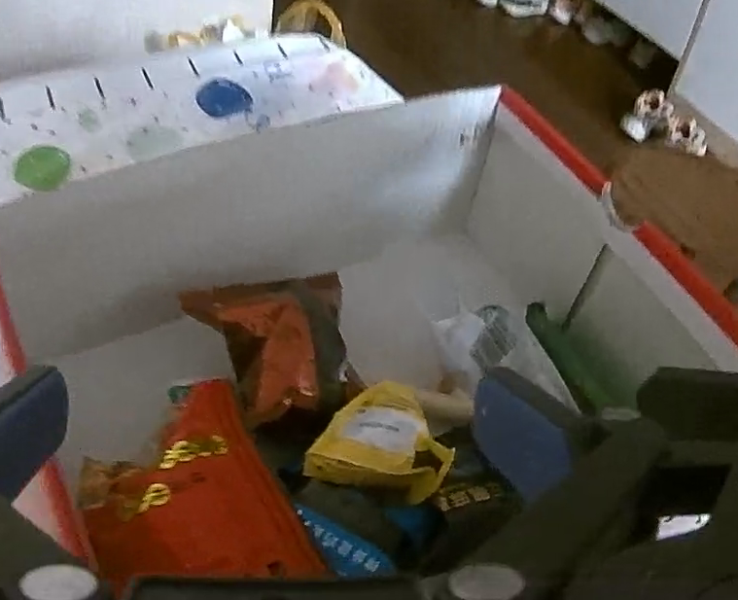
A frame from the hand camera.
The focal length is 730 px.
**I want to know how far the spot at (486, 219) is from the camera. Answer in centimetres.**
42.1 centimetres.

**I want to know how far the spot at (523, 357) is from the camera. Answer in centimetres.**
34.6 centimetres.

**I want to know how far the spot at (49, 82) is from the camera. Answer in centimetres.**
48.3 centimetres.

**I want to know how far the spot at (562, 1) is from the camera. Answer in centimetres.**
215.5 centimetres.

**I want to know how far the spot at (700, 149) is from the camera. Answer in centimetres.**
176.1 centimetres.

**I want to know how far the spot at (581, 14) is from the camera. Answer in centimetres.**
213.4 centimetres.

